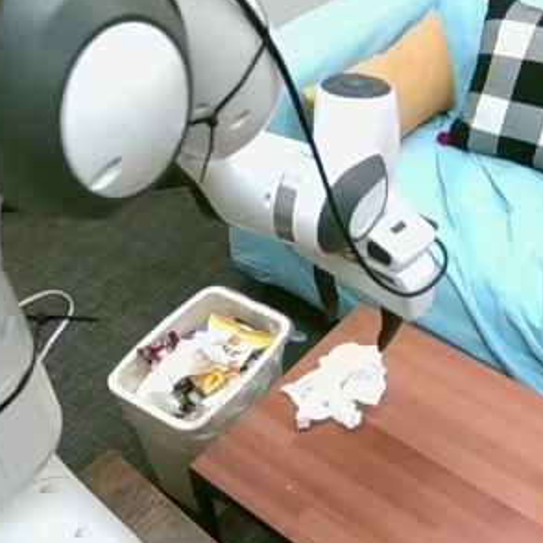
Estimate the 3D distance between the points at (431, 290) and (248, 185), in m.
0.253
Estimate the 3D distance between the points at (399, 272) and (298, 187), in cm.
17.1
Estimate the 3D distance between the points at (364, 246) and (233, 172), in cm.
17.1
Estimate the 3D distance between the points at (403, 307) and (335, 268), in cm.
10.8
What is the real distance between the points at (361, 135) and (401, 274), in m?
0.164
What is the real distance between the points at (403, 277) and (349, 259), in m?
0.090
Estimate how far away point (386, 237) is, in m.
0.766
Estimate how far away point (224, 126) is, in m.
0.467
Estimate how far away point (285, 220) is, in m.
0.677
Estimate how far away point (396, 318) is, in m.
0.877
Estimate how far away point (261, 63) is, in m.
0.447
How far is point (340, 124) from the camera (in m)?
0.673
